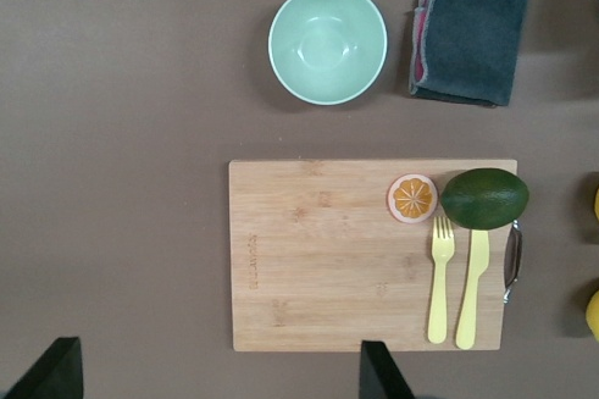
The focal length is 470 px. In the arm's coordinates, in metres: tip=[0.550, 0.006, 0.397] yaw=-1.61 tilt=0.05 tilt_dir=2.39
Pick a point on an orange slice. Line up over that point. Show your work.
Orange slice: at (412, 197)
Spot straight below the gripper: (256, 178)
Offset right in the picture: about 0.181 m
Offset up in the picture: about -0.023 m
Picture right, in the arm's axes = (cos(yaw), sin(yaw)) = (cos(-1.61), sin(-1.61)) = (-0.039, -0.999)
Picture up, in the arm's axes = (-sin(yaw), cos(yaw)) = (0.999, -0.039)
Move = offset right * picture right + offset up * picture up = 0.181 * (-0.039, -0.999) + (-0.023) * (0.999, -0.039) = (-0.030, -0.180) m
Target = tip + move = (0.550, 0.006) + (-0.030, -0.180) = (0.520, -0.174) m
Length of the move = sqrt((-0.030)^2 + (-0.180)^2) = 0.182 m
Lined up to begin with (within 0.02 m)? 0.182 >= 0.02, so no
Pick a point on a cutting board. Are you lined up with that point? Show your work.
Cutting board: at (331, 275)
Spot straight below the gripper: (256, 178)
Offset right in the picture: about 0.089 m
Offset up in the picture: about -0.119 m
Picture right, in the arm's axes = (cos(yaw), sin(yaw)) = (cos(-1.61), sin(-1.61)) = (-0.039, -0.999)
Picture up, in the arm's axes = (-sin(yaw), cos(yaw)) = (0.999, -0.039)
Move = offset right * picture right + offset up * picture up = 0.089 * (-0.039, -0.999) + (-0.119) * (0.999, -0.039) = (-0.122, -0.084) m
Target = tip + move = (0.550, 0.006) + (-0.122, -0.084) = (0.428, -0.078) m
Length of the move = sqrt((-0.122)^2 + (-0.084)^2) = 0.148 m
Lined up (within 0.02 m)? 0.148 >= 0.02, so no
